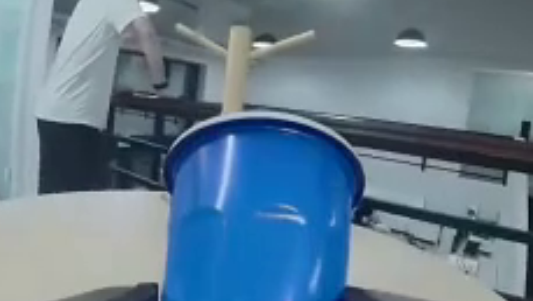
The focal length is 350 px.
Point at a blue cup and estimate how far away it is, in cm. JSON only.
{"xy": [254, 264], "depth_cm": 10.0}
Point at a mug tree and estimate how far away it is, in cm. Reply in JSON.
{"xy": [240, 64], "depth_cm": 34.5}
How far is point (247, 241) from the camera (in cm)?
10.2
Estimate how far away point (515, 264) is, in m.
2.92
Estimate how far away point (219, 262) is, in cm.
10.0
